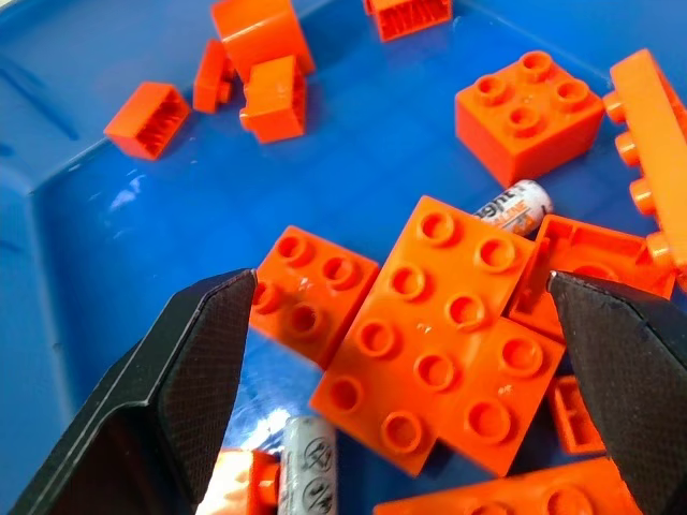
Input: More than 0.31 m between the camera and the spot at pixel <560, 160>? Answer yes or no.
Output: No
Input: how far behind the spot at pixel <223, 364>, depth-wise, is the spot at pixel <390, 470>?
Output: 0.023 m
Input: ok so the spot at pixel <564, 273> and the spot at pixel <137, 278>, which one is further away from the camera in this shot
Output: The spot at pixel <137, 278>
